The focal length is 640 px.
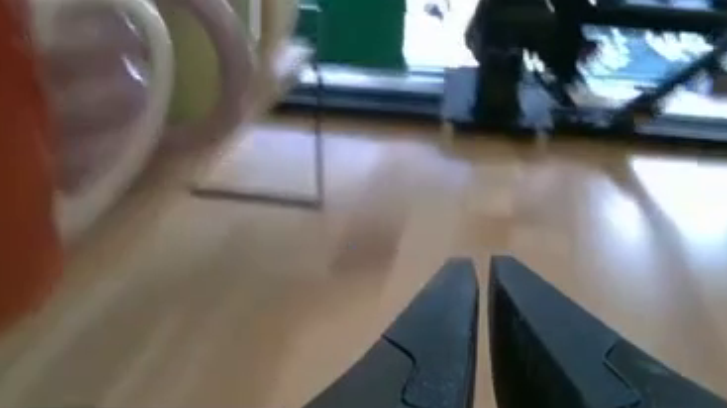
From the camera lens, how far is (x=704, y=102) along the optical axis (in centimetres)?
77.6

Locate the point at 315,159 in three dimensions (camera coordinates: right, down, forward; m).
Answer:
(-0.049, -0.048, 0.692)

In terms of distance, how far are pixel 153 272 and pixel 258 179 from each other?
168 mm

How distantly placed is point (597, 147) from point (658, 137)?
0.07 meters

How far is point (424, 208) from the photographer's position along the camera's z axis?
59.4 cm

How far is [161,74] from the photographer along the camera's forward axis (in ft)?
0.77

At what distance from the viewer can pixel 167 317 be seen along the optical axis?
0.47 m

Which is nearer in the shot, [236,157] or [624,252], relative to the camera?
[624,252]

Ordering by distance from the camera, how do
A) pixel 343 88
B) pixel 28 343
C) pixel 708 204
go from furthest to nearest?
1. pixel 343 88
2. pixel 708 204
3. pixel 28 343

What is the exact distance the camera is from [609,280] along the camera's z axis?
19.42 inches

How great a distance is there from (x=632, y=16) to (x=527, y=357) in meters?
1.16

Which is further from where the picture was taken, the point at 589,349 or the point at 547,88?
the point at 547,88

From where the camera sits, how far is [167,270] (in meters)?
0.51

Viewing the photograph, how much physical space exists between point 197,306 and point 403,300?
0.15 m

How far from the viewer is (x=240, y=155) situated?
0.70 meters

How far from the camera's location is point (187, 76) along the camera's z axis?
0.29m

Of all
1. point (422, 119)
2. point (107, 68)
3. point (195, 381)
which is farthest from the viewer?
point (422, 119)

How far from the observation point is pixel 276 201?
612mm

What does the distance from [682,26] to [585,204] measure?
66.1cm

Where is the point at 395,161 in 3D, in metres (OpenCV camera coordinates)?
(0.035, -0.046, 0.686)

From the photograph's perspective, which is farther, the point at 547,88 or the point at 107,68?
the point at 547,88

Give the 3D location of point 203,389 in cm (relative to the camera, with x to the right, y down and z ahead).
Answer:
(-9.6, 11.2, 40.5)

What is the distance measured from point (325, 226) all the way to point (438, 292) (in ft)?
1.57
